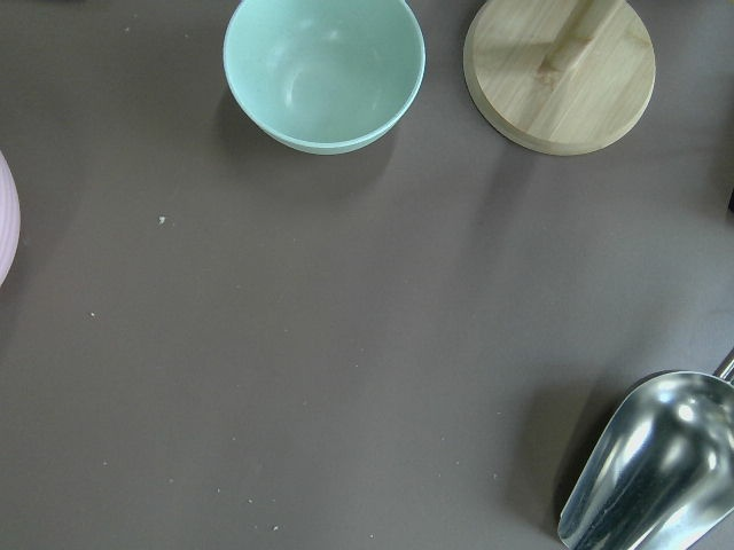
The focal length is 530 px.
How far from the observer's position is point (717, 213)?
405 millimetres

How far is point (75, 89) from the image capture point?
0.40m

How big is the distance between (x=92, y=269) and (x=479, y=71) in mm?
322

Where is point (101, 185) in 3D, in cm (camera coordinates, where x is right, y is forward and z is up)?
(-19.7, 39.0, 6.5)

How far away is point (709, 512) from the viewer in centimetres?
33.9

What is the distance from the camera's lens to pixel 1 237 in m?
0.31

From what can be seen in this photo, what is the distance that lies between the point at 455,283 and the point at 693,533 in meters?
0.22

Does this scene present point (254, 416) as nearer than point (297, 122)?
Yes

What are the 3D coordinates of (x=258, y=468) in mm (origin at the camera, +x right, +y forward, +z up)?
(-75, 361, -133)

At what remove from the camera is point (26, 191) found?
1.270ft

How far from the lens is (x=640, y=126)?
415 millimetres

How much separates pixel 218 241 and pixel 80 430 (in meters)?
0.16

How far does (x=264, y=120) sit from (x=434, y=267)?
0.16m

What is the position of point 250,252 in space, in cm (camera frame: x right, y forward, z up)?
(-8.6, 38.6, 1.5)

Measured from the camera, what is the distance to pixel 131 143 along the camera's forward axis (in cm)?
39.7

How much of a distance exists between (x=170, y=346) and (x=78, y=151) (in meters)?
0.16

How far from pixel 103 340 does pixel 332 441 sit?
0.572ft

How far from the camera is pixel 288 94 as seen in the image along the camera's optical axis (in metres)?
0.40

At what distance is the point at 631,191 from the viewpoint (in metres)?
0.41

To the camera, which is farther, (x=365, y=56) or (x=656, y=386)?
(x=365, y=56)

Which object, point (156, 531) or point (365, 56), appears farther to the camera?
point (365, 56)
